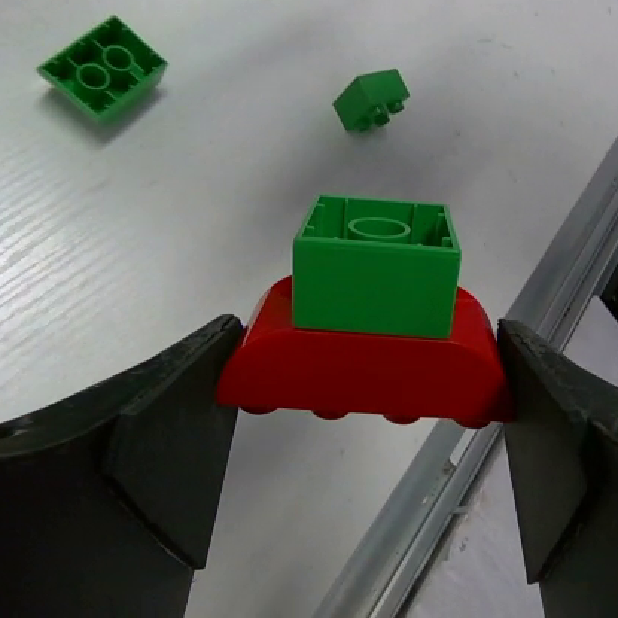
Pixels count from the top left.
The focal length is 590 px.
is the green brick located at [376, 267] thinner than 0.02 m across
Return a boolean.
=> false
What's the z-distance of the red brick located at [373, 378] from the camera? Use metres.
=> 0.116
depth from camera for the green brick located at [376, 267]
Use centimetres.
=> 11.0
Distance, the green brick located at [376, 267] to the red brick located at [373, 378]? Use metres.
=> 0.023
